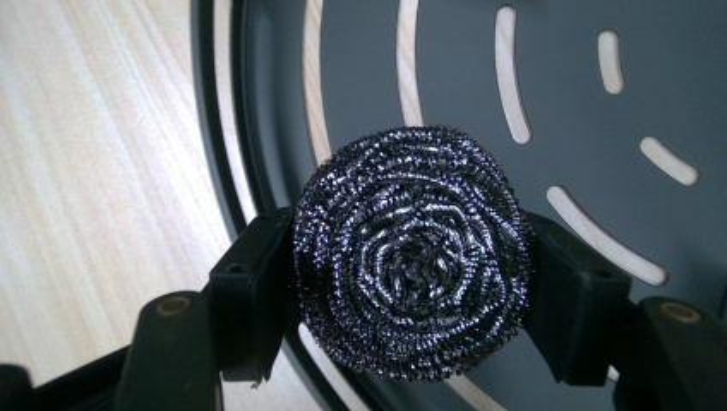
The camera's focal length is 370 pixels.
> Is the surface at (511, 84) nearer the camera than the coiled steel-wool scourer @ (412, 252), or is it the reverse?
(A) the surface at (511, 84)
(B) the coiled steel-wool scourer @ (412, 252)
B
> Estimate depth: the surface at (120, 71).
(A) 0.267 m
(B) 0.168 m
B
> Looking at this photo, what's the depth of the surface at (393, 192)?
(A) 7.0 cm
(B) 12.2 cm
A
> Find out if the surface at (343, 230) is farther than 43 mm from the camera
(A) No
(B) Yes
B
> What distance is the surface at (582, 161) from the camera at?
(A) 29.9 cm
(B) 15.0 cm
B
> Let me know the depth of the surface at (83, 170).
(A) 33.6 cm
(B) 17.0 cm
B
